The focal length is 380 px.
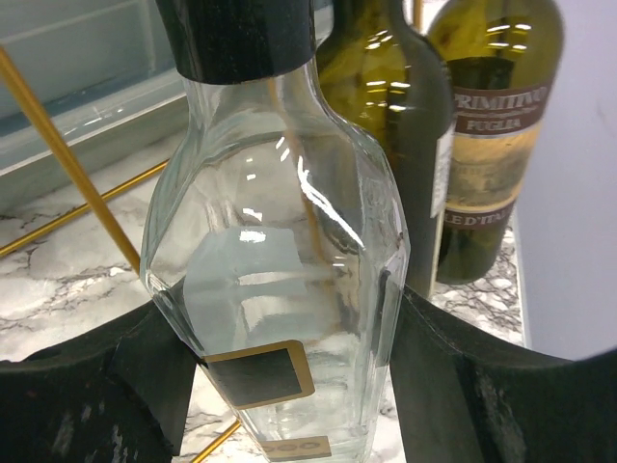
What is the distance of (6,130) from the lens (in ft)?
0.517

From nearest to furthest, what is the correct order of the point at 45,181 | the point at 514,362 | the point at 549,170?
the point at 514,362, the point at 45,181, the point at 549,170

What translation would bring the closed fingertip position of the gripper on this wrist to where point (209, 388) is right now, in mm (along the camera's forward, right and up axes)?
(124, -68, -92)

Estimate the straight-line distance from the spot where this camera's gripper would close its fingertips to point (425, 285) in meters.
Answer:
0.113

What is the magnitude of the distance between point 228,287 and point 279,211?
2.2 cm

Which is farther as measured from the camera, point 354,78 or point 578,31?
point 578,31

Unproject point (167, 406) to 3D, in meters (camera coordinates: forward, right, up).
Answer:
(0.098, -0.038, -0.045)

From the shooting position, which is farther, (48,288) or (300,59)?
(48,288)

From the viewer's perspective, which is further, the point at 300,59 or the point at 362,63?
the point at 362,63

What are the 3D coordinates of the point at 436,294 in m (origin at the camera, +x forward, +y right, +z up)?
(0.353, 0.117, -0.057)

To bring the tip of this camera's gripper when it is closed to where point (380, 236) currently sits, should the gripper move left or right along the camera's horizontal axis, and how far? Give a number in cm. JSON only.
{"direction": "right", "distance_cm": 2.4}

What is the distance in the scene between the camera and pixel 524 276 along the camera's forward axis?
41.8 centimetres

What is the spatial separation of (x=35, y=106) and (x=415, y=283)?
0.194 m

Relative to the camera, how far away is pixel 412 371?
0.313ft

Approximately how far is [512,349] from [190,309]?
0.072 metres

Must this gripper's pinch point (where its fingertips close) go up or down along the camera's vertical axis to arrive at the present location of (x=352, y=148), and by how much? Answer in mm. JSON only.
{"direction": "up", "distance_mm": 41}

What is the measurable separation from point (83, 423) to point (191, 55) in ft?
0.230

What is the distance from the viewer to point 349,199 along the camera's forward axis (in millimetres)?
93

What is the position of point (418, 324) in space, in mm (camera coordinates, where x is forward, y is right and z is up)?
(92, 26, -22)

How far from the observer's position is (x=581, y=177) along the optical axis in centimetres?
38.1

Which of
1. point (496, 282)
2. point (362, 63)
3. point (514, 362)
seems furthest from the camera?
point (496, 282)

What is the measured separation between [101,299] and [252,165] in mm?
228

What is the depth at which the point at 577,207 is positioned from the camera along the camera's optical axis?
0.383 m

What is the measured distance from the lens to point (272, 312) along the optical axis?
94 millimetres

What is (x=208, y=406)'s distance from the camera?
0.270m

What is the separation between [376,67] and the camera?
0.148 meters

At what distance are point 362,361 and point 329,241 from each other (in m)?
0.047
